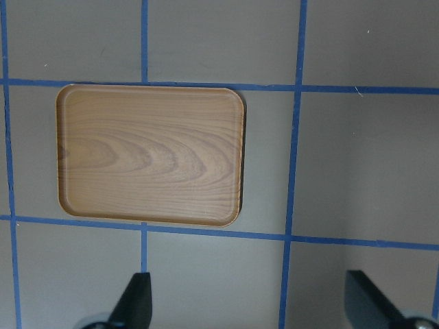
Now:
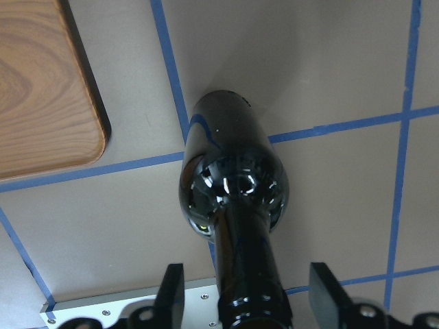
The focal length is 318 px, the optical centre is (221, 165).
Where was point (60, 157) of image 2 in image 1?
[202, 217]
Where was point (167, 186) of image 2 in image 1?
[264, 257]
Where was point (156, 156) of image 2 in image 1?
[263, 233]
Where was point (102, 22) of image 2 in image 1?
[260, 146]
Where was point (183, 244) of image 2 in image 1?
[260, 307]
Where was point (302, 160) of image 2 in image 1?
[364, 262]
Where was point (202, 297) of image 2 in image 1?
out of view
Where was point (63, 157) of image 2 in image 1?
[204, 218]
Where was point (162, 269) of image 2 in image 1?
[238, 325]
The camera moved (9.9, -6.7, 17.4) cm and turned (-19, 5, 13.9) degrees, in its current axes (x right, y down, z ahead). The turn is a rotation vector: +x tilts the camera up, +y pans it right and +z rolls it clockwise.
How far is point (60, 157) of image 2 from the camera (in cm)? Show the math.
Match in image 1: (202, 217)
Lens distortion: small
With the camera's turn undone = (202, 217) rotated by (19, -5, -13.9) degrees = (174, 118)
Shift in x = 174 - 60 = 114 px
Pixels from centre = 174 - 221 = -47 px
Depth = (focal length * move right - pixels from centre * move ahead) / shift = (318 * 9.9 - (-47) * 17.4) / 114 = (3148.2 - (-817.8)) / 114 = 3966 / 114 = 34.8 cm
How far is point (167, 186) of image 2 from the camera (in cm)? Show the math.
Match in image 1: (264, 257)
Lens distortion: small
With the camera's turn undone = (264, 257) rotated by (19, -5, -13.9) degrees = (242, 141)
Shift in x = 242 - 167 = 75 px
Pixels from centre = 242 - 221 = 21 px
Depth = (focal length * move right - pixels from centre * move ahead) / shift = (318 * 9.9 - 21 * 17.4) / 75 = (3148.2 - 365.4) / 75 = 2782.8 / 75 = 37.1 cm
